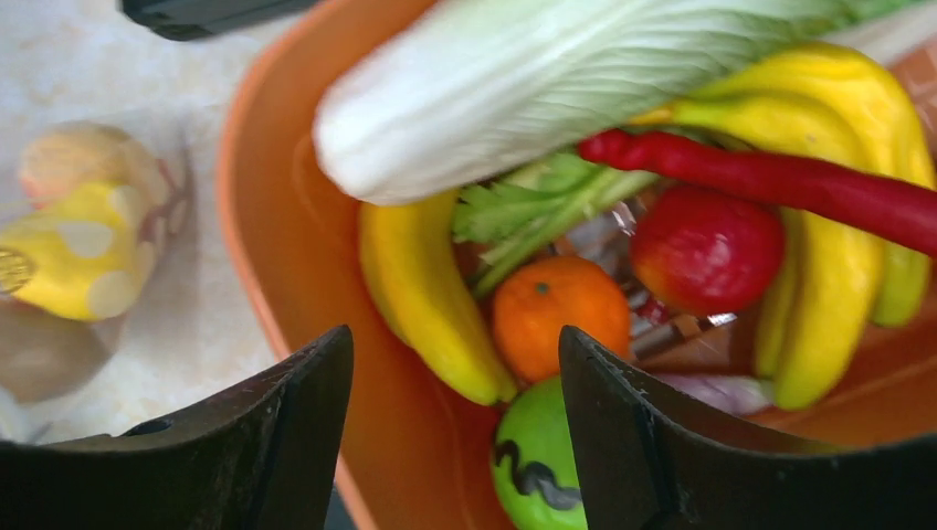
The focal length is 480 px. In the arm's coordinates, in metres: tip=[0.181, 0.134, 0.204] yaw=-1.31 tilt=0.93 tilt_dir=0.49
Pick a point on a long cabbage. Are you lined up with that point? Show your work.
Long cabbage: pixel (508, 76)
Where the gripper would land, going straight down: (516, 313)
Gap right in the image ≈ 0.011 m
Gap up in the image ≈ 0.092 m
Image right, in the arm's axes = (cos(yaw), sin(yaw)) = (cos(-1.31), sin(-1.31)) = (0.258, -0.966)
Image up, in the arm's axes = (-sin(yaw), cos(yaw)) = (0.966, 0.258)
Move = gap right * image right + gap up * image up = 0.011 * (0.258, -0.966) + 0.092 * (0.966, 0.258) = (0.092, 0.013) m
Goal = tip + move = (0.181, 0.134) + (0.092, 0.013) = (0.273, 0.147) m
Length of the move = sqrt(0.092^2 + 0.013^2) = 0.093 m
Lined up (within 0.02 m)? 0.093 >= 0.02, so no
